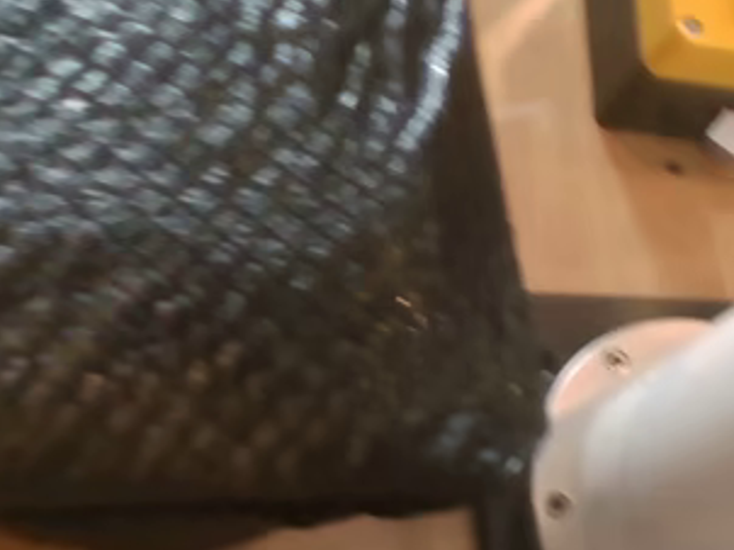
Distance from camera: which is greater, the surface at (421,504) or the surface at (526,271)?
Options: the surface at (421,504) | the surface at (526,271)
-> the surface at (526,271)
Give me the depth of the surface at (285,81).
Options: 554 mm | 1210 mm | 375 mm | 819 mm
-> 375 mm
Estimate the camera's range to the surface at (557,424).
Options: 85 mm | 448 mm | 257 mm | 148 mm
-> 448 mm
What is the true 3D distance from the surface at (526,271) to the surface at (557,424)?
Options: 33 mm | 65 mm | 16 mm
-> 65 mm
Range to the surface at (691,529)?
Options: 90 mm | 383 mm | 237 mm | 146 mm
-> 383 mm
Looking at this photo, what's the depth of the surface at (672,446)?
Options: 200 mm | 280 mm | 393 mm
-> 393 mm
